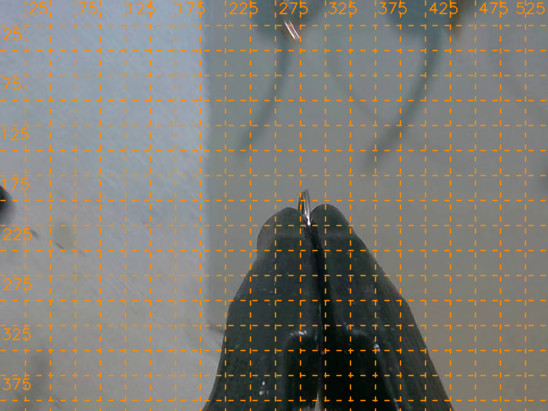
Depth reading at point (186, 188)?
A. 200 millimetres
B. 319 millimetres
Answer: A
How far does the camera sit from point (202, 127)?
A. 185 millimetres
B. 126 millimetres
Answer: A
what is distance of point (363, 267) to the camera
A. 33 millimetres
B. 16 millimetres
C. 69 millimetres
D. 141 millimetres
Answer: C
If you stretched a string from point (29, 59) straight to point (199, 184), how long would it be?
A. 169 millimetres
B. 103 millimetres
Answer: A
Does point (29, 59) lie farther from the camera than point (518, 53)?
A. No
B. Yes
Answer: B
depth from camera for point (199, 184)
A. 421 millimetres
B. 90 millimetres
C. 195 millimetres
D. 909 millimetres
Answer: C
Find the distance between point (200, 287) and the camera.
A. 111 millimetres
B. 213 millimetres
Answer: B
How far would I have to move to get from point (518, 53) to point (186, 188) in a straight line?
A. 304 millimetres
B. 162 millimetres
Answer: B
